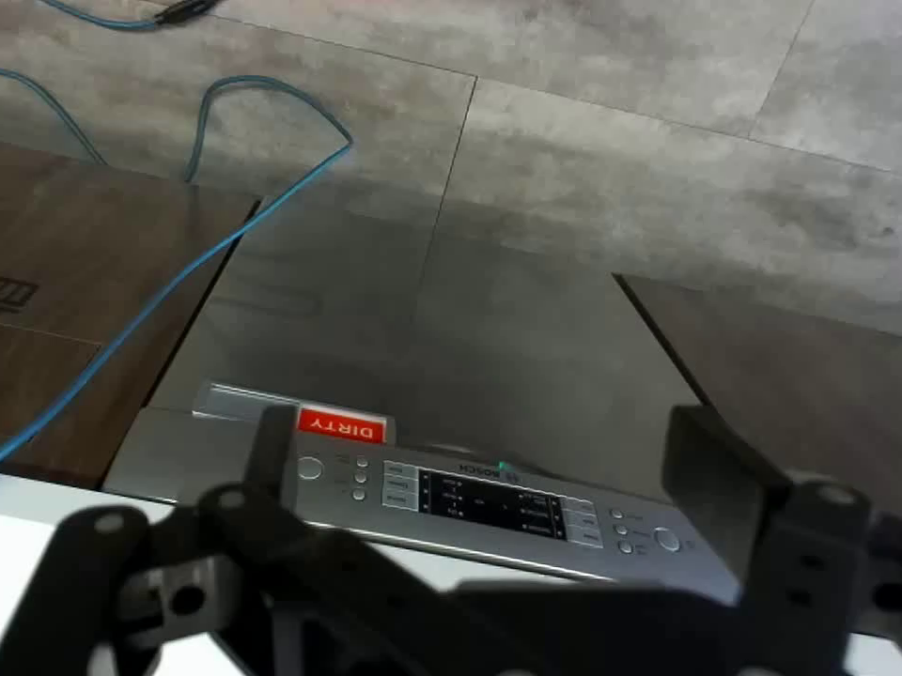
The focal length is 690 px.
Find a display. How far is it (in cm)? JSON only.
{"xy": [485, 503], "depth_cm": 53.4}
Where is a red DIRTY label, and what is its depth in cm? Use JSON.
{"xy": [326, 423], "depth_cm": 59.7}
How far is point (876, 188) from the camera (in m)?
1.060
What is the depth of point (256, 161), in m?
1.098
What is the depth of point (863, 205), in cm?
107.4
